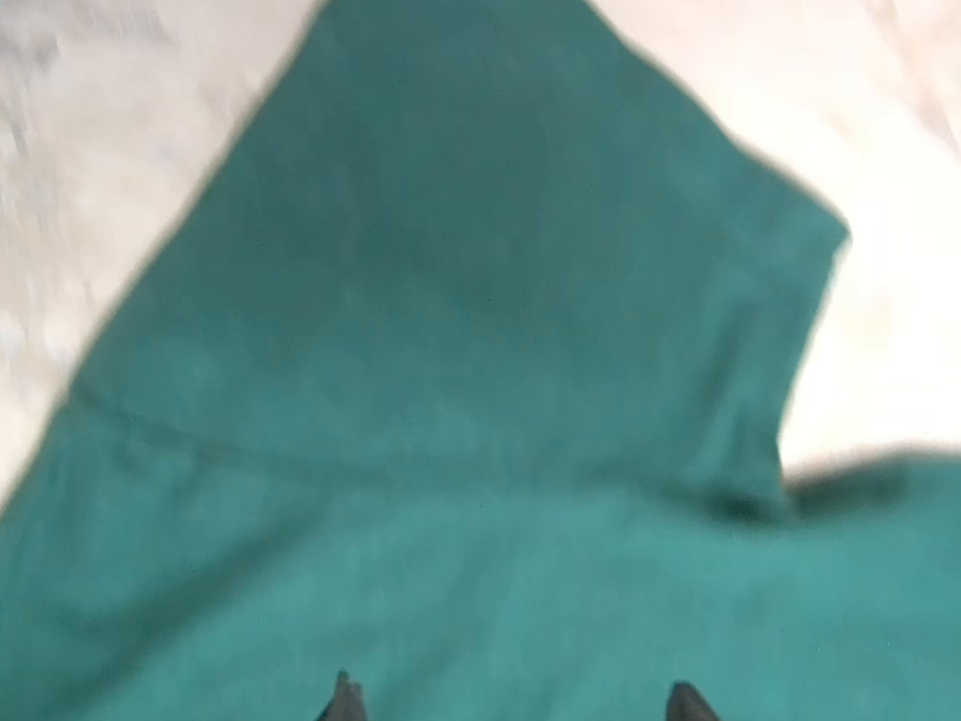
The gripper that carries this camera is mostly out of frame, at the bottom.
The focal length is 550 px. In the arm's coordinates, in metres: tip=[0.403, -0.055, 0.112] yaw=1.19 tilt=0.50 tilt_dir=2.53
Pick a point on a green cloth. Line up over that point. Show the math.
Green cloth: pixel (410, 447)
Spot straight below the gripper: (476, 559)
Gap right in the image ≈ -0.023 m
Gap up in the image ≈ 0.036 m
Image right, in the arm's axes = (cos(yaw), sin(yaw)) = (cos(1.19), sin(1.19)) = (0.372, 0.928)
Image up, in the arm's axes = (-sin(yaw), cos(yaw)) = (-0.928, 0.372)
Move = gap right * image right + gap up * image up = -0.023 * (0.372, 0.928) + 0.036 * (-0.928, 0.372) = (-0.042, -0.008) m
New position = tip + move = (0.403, -0.055) + (-0.042, -0.008) = (0.361, -0.063) m
Length of the move = sqrt((-0.042)^2 + (-0.008)^2) = 0.043 m
Lined up already (within 0.02 m)? 0.043 >= 0.02, so no
